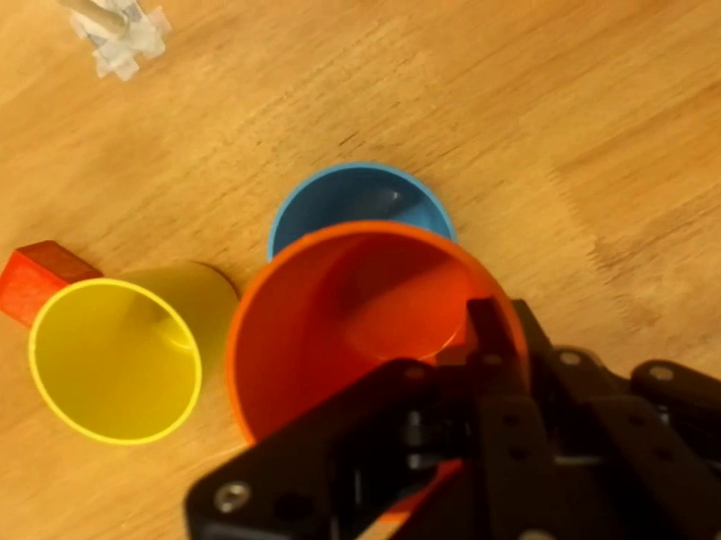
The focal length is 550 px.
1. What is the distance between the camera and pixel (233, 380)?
141 mm.
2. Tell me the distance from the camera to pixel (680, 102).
266 mm.
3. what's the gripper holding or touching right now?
it looks like it's gripping an orange cup by the rim.
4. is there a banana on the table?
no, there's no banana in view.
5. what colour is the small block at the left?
red
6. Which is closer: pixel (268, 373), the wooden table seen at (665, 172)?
Pixel (268, 373).
